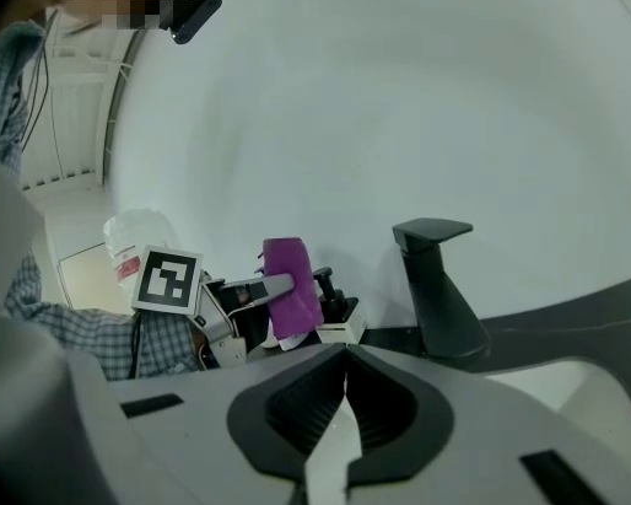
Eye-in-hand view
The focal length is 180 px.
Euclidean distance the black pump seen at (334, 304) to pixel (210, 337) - 19.4 cm
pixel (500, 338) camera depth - 17.0 cm
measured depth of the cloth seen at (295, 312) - 26.0 cm
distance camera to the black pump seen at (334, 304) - 30.6 cm
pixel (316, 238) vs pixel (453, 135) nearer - pixel (453, 135)
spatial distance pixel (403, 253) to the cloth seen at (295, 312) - 16.7 cm
